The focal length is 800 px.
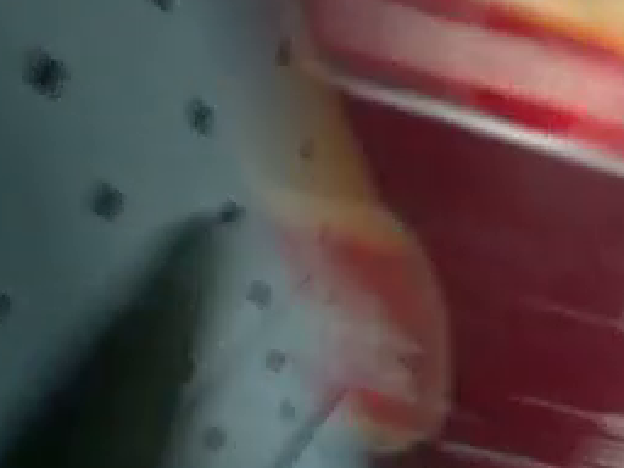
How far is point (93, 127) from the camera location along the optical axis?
125mm

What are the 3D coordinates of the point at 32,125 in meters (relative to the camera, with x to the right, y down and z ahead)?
(-0.037, -0.015, 0.116)

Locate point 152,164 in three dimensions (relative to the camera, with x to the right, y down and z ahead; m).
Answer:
(-0.025, -0.011, 0.137)

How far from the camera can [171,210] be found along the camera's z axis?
0.144m

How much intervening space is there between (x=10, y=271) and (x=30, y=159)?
0.054 ft

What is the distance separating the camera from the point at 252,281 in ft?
0.566

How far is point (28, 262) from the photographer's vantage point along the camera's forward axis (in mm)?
122

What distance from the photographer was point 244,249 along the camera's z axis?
0.546 ft

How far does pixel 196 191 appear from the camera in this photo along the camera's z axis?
14.8 cm

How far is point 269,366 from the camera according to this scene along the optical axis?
190 millimetres

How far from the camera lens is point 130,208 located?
13.6 cm

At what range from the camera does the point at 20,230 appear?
119 mm

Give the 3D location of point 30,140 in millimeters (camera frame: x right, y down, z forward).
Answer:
(-38, -13, 116)
